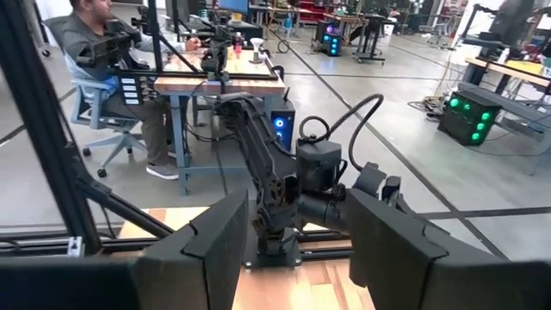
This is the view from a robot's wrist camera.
Relative to the camera, point (430, 49) sits at a depth of 23 ft.
Measured point to point, point (250, 21) and point (333, 174) are 10 ft apart.
Straight-line distance, point (156, 109) to point (430, 49): 24 ft.
Of point (386, 69) and point (250, 21), the one farther from the camera is point (386, 69).
The nearer to the camera, of point (417, 64) and point (391, 250), is point (391, 250).
